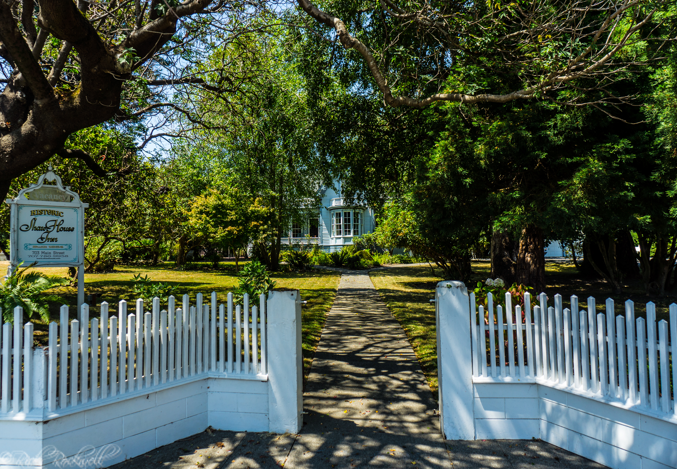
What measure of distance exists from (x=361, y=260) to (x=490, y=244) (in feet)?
37.1

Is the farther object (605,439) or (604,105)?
(604,105)

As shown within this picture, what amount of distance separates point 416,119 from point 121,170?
744cm

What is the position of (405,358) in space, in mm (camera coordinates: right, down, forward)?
(1106, 2036, 6375)

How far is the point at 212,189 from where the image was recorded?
69.6 ft

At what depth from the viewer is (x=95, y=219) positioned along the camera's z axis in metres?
12.7

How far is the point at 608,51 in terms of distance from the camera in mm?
6605

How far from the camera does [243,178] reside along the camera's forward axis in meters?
21.2

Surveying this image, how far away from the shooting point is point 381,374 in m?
5.63

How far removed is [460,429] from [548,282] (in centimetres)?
1340

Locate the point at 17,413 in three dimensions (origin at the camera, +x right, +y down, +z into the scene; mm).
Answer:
(-2562, 1431, 3084)

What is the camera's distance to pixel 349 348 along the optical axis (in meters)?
6.95

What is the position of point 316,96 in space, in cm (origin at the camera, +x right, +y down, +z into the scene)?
(-61, -383, 1077)

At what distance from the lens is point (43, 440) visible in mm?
3055

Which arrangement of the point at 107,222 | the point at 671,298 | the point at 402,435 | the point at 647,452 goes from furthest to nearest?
the point at 107,222, the point at 671,298, the point at 402,435, the point at 647,452

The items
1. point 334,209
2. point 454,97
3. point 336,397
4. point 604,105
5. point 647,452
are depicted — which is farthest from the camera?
point 334,209

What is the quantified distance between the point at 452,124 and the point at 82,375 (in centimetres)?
709

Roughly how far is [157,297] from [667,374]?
437 centimetres

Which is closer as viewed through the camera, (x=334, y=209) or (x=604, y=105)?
(x=604, y=105)

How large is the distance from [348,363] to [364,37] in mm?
7654

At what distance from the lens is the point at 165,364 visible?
3787 millimetres

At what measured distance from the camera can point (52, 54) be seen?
8664 mm
